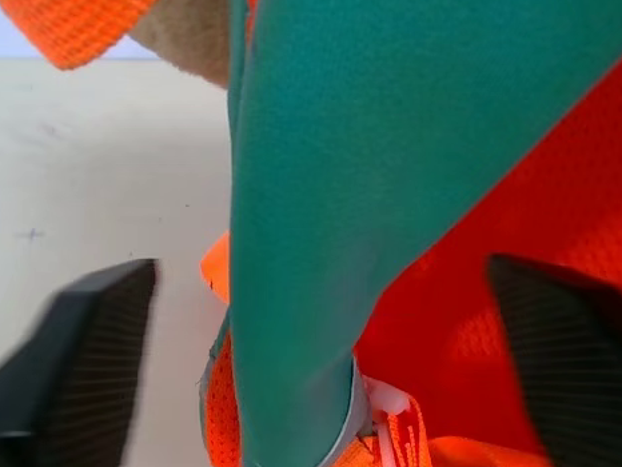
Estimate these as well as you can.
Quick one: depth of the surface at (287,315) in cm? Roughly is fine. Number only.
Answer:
8
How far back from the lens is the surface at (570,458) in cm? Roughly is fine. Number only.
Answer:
8
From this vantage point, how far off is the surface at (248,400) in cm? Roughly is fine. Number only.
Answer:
10
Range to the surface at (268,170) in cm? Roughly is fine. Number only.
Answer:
7
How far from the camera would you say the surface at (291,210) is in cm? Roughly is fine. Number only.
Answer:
8
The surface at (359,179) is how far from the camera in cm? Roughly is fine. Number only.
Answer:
7
